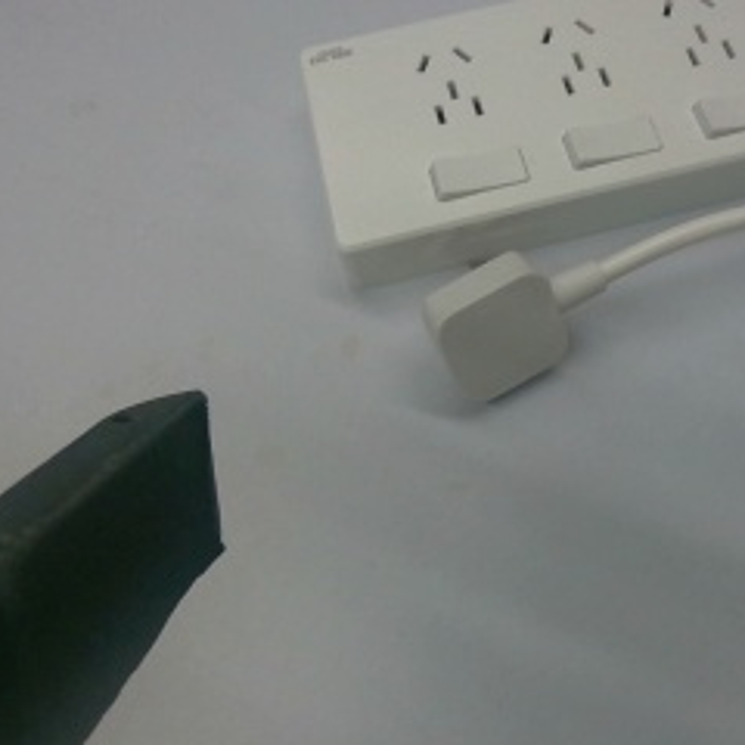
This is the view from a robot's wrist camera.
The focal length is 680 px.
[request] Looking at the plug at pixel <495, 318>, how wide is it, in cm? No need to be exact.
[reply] Approx. 4 centimeters.
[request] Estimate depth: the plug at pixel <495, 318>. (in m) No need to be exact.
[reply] Approx. 0.19 meters.
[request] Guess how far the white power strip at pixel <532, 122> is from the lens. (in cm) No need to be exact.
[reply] Approx. 22 centimeters.
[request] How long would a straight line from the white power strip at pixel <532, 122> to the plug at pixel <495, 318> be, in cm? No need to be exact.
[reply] Approx. 7 centimeters.
